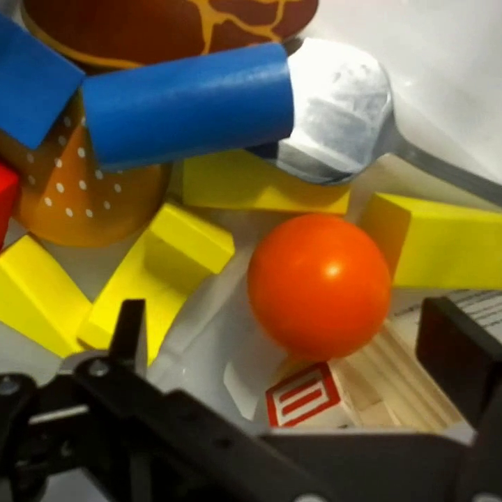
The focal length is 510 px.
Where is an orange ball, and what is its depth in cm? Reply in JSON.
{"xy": [320, 286], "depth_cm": 16.1}
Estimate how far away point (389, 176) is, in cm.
18.8
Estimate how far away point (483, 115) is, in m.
0.192
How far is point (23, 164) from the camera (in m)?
0.175
